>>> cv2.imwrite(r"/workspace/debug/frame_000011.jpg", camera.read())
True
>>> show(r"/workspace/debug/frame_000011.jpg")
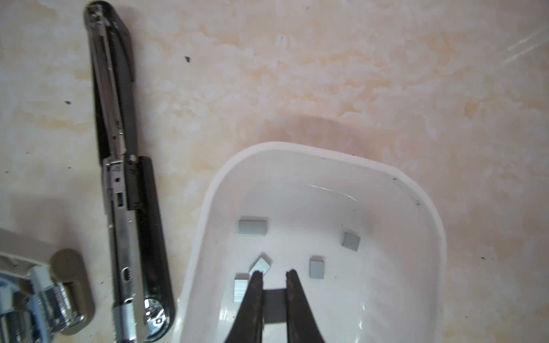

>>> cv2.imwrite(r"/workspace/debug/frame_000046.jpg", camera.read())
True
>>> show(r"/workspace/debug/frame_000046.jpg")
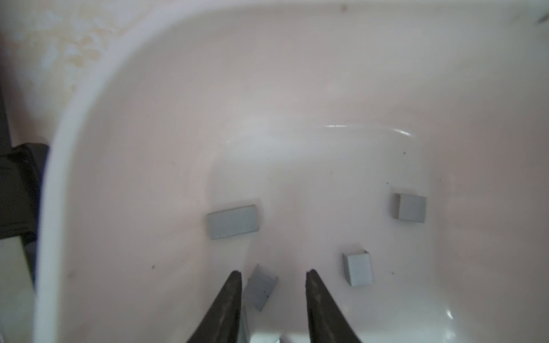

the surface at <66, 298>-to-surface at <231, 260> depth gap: 6 cm
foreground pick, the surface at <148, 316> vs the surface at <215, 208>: the surface at <148, 316>
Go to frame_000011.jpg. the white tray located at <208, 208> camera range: 12 cm
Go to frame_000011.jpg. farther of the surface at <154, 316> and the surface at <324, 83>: the surface at <324, 83>
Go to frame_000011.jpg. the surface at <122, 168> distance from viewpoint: 16 cm
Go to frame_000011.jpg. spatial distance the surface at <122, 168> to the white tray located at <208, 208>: 9 cm
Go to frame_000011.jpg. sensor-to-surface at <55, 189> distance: 18 cm
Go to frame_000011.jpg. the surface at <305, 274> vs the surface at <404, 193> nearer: the surface at <404, 193>
